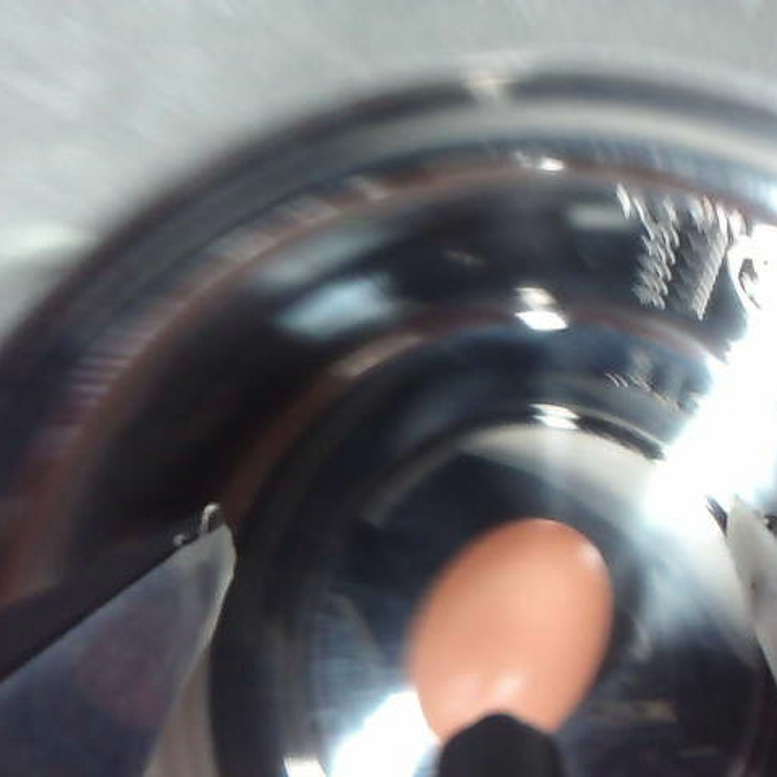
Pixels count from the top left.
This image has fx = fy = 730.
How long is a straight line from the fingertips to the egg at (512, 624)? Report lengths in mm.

Around 38 millimetres

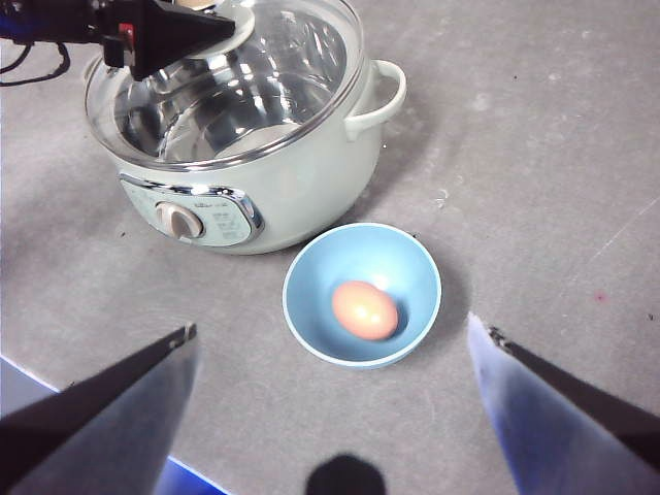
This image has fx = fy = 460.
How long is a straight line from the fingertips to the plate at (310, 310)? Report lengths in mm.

Around 248 millimetres

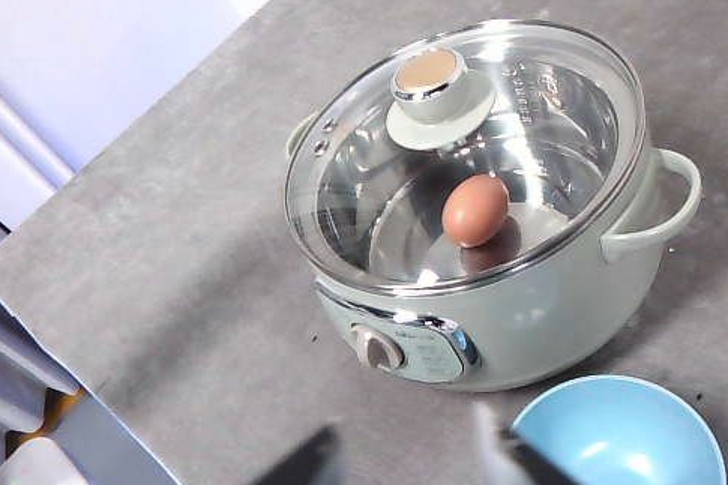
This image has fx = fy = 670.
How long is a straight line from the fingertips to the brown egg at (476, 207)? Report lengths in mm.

Around 353 millimetres

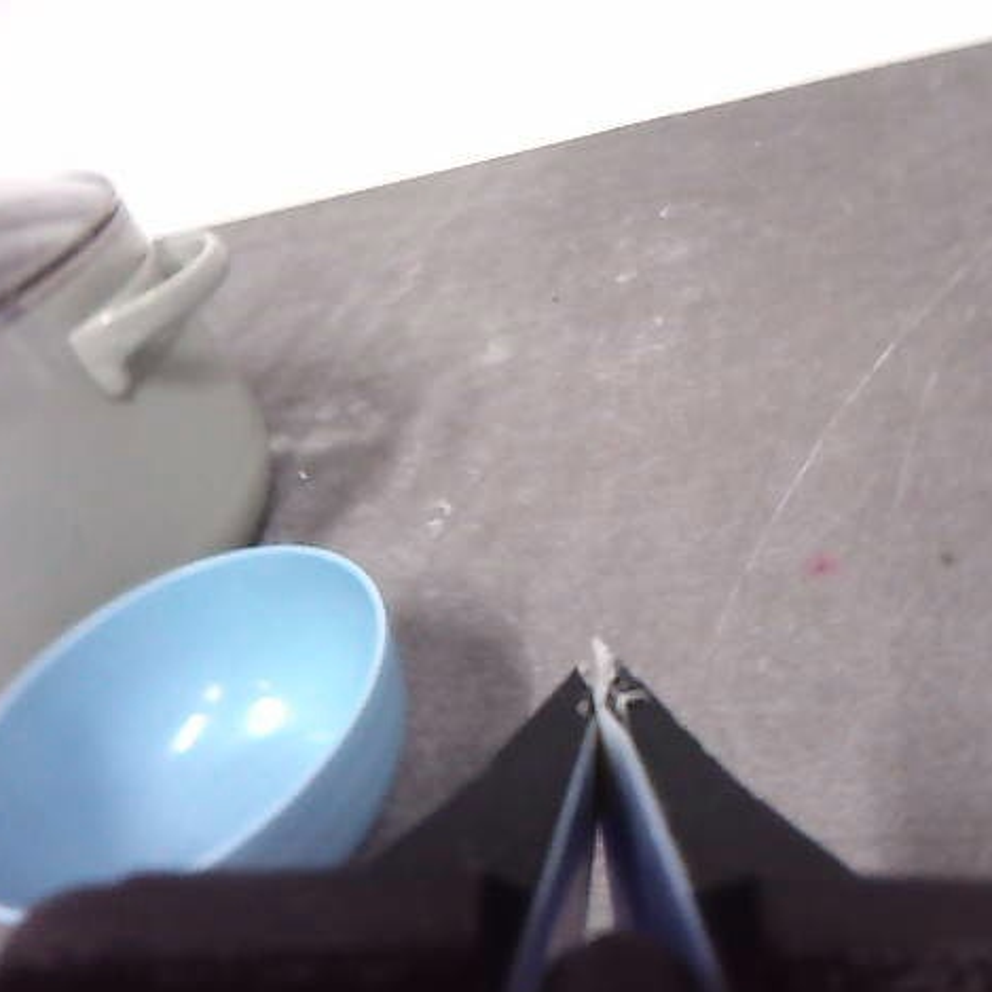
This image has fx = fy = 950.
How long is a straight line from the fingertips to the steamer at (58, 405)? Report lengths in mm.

Around 245 millimetres

